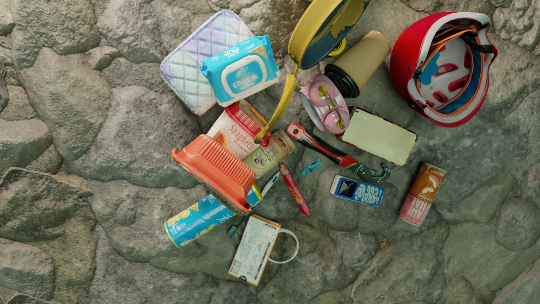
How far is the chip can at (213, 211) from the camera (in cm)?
84.4
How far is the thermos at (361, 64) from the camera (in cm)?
81.3
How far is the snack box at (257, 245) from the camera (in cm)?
89.3
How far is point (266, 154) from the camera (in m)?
0.81
